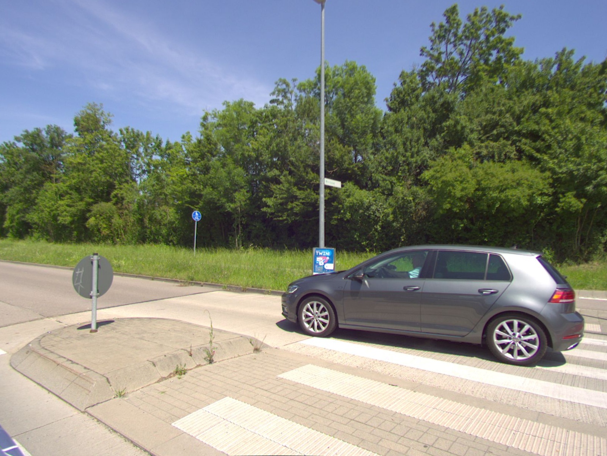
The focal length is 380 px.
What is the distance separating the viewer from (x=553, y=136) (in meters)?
19.4

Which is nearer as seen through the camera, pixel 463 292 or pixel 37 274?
pixel 463 292

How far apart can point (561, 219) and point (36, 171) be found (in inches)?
2435

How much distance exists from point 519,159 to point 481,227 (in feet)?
16.2

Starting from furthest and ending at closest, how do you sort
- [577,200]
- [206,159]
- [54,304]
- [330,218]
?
1. [206,159]
2. [330,218]
3. [577,200]
4. [54,304]

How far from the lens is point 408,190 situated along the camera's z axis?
726 inches

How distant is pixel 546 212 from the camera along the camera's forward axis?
55.0ft

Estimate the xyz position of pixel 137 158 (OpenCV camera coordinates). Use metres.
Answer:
(-19.56, -7.93, 43.42)

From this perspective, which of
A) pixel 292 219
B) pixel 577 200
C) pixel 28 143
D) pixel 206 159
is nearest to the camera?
pixel 577 200

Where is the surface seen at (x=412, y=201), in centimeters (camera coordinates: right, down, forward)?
(528, -127, 1892)

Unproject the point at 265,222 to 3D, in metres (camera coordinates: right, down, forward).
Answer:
(-2.87, -0.41, 28.01)

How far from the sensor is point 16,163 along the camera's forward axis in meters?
59.9

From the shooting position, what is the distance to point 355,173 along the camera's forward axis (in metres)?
20.7

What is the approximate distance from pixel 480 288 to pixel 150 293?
9540 millimetres

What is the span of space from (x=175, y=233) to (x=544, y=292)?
30640mm

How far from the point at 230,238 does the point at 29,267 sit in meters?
12.5

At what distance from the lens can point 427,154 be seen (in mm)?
21440

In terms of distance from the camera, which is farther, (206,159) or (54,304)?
(206,159)

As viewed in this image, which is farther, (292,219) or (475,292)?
(292,219)

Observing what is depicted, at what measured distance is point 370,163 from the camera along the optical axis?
20.8 m

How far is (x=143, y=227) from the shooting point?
3469 centimetres

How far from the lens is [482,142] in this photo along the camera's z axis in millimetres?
21505

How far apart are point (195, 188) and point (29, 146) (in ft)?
141
